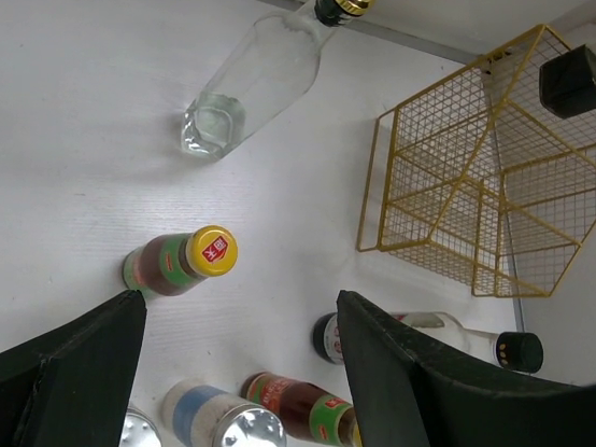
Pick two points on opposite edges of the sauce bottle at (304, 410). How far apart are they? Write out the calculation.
Actual span ≈ 4.8 cm
Edges: (297, 437), (311, 384)
Span in the image = √((311 - 297)² + (437 - 384)²) = 55 px
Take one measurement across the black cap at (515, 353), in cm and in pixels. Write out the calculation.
Actual span ≈ 3.5 cm
Edges: (496, 353), (542, 353)
Span in the image = 542 - 496 = 46 px
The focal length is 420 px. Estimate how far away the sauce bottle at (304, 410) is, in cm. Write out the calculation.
Distance = focal length × actual span / span in the image = 420 × 4.8 / 55 = 36.7 cm
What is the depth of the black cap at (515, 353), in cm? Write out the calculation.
Distance = focal length × actual span / span in the image = 420 × 3.5 / 46 = 32.0 cm
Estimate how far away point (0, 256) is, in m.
0.38
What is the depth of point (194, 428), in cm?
34.4
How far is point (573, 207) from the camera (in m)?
0.70
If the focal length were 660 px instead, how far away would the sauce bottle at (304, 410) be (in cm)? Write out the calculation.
Distance = focal length × actual span / span in the image = 660 × 4.8 / 55 = 57.6 cm
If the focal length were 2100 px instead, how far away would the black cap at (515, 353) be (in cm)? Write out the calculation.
Distance = focal length × actual span / span in the image = 2100 × 3.5 / 46 = 159.8 cm
